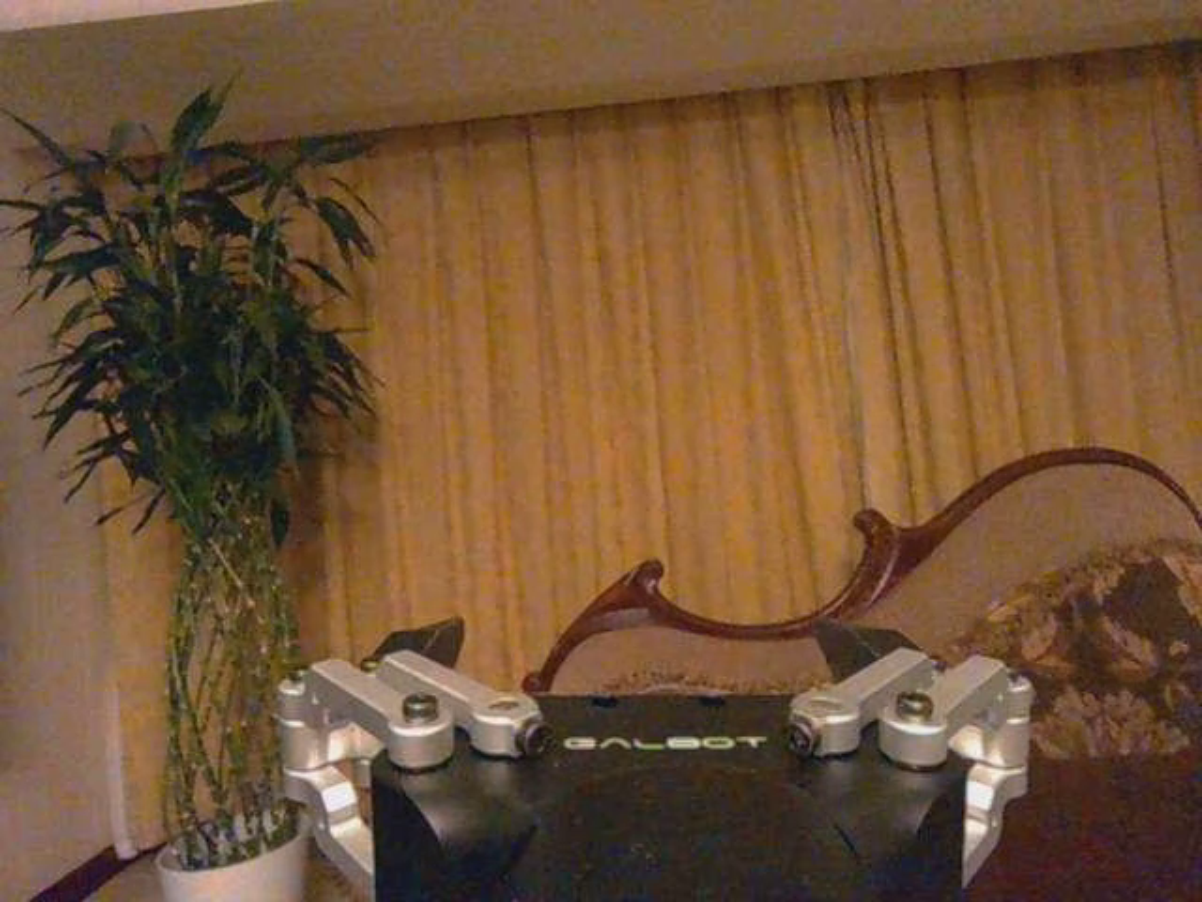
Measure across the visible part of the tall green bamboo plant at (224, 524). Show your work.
Real size ≈ 171.0 cm
Opposite edges: (175, 123), (264, 849)
Apparent size = √((264 - 175)² + (849 - 123)²) = 731 px
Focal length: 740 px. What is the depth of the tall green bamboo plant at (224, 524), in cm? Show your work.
Distance from the camera = focal length · real size / apparent size = 740 · 171.0 / 731 = 173.1 cm
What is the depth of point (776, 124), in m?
2.416
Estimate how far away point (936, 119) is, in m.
2.415
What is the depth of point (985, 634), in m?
1.582
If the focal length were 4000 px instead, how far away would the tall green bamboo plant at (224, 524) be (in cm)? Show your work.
Distance from the camera = focal length · real size / apparent size = 4000 · 171.0 / 731 = 935.7 cm
